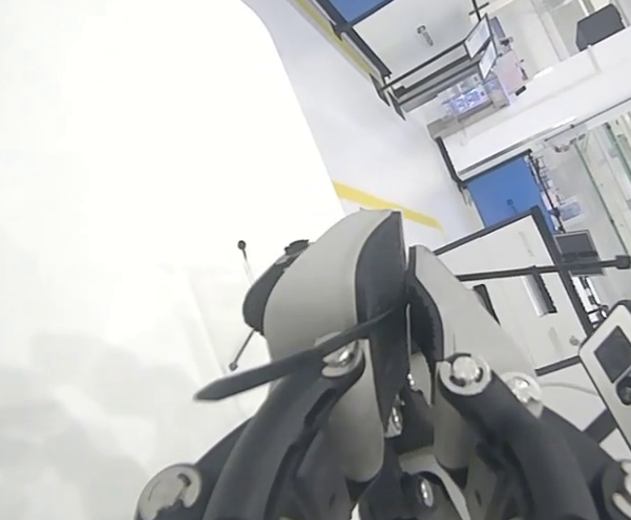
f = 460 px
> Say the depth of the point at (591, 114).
273.4 centimetres
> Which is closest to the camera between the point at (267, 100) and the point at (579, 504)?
the point at (579, 504)
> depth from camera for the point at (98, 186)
29.6 centimetres
